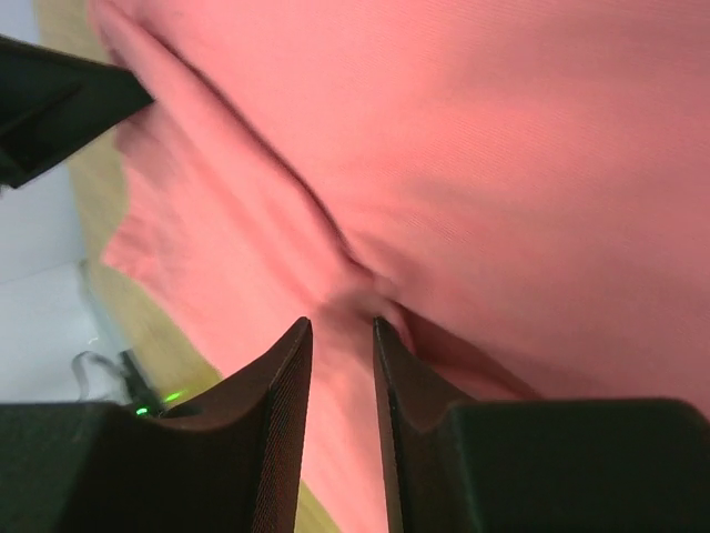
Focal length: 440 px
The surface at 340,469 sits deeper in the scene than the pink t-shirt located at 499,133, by 98 mm.
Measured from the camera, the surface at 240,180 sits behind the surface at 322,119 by 40 mm.
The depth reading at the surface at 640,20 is 76 mm.
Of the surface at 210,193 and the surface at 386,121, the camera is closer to the surface at 386,121.
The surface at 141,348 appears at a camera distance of 470 mm.
